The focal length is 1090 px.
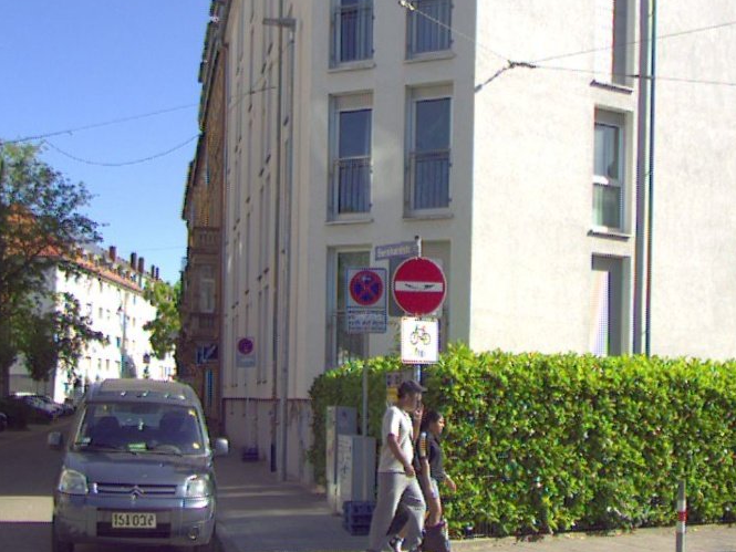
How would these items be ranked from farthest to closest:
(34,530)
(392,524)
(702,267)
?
(702,267) > (34,530) > (392,524)

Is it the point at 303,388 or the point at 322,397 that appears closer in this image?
the point at 322,397

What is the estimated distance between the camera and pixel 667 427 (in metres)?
13.2

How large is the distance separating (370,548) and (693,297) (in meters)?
13.6

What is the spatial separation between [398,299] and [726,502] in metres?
5.41

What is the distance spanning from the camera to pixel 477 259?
19.3 metres

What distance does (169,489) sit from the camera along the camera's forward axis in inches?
408

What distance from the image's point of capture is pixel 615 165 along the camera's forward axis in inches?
847

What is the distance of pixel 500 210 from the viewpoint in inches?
772

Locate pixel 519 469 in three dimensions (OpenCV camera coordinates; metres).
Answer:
(1.67, 2.05, 11.93)

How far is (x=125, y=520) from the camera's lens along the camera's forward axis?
10.2 meters

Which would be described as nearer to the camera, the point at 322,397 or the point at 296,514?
the point at 296,514

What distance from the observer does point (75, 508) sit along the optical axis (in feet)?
33.1

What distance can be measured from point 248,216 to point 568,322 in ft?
43.3

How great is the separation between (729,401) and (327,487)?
5468mm

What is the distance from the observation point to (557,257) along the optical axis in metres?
20.3

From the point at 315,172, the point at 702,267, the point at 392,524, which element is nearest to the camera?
the point at 392,524

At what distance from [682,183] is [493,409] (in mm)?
11975

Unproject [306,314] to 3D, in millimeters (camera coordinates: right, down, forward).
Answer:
(-1165, 706, 20177)

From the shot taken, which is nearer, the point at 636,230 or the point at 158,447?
the point at 158,447

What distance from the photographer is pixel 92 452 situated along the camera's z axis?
10.8 m

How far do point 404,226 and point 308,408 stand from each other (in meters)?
3.60

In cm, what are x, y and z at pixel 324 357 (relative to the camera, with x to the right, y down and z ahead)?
(-81, 147, 2017)
